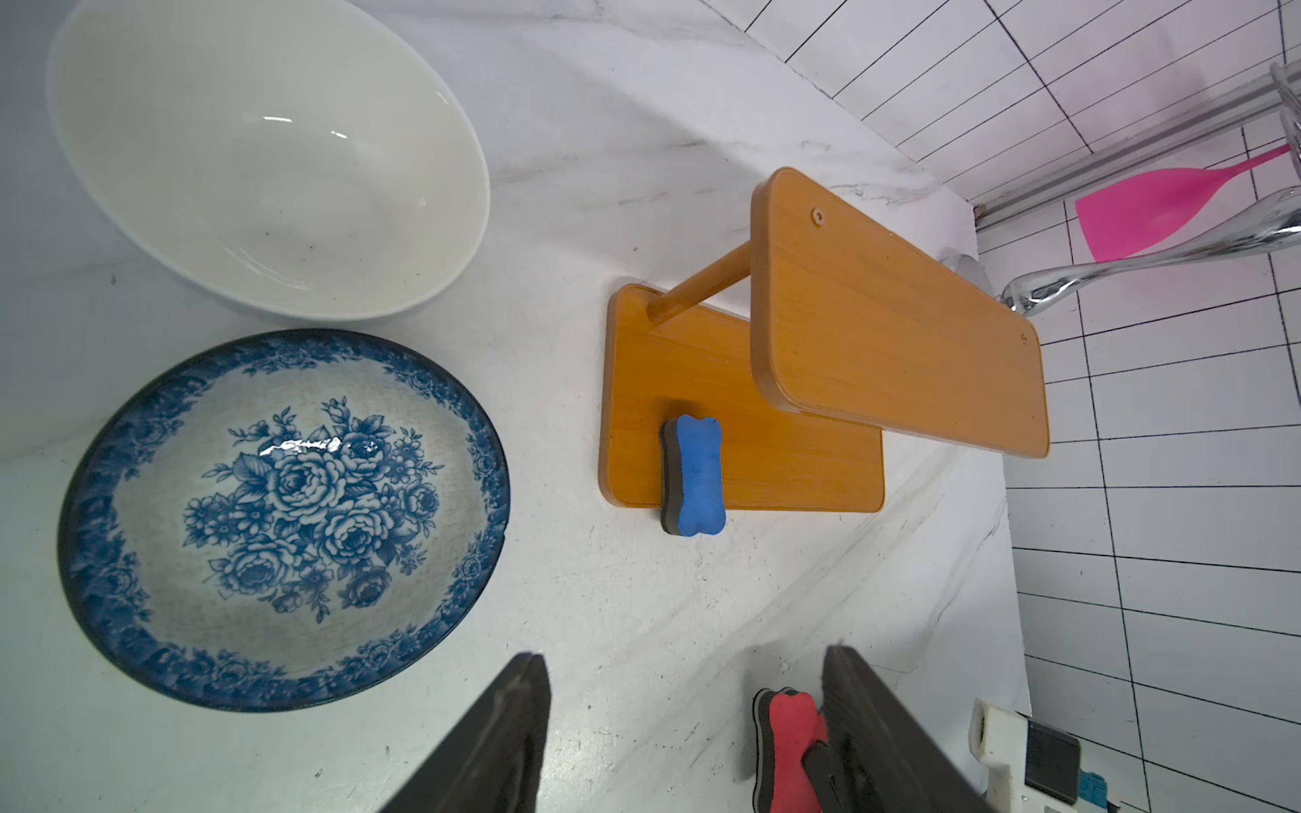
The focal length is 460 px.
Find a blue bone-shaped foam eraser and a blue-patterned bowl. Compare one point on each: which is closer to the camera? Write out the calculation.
Blue bone-shaped foam eraser: at (693, 512), depth ≈ 27.8 cm
Blue-patterned bowl: at (286, 506), depth ≈ 18.5 cm
Compare the depths: 18.5 < 27.8
Closer to the camera: blue-patterned bowl
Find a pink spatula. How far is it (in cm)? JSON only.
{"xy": [1140, 210], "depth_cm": 50.7}
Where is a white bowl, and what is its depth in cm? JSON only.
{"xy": [273, 145], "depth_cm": 20.4}
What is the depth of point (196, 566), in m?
0.16
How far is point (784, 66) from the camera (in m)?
0.45
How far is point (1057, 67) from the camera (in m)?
0.48
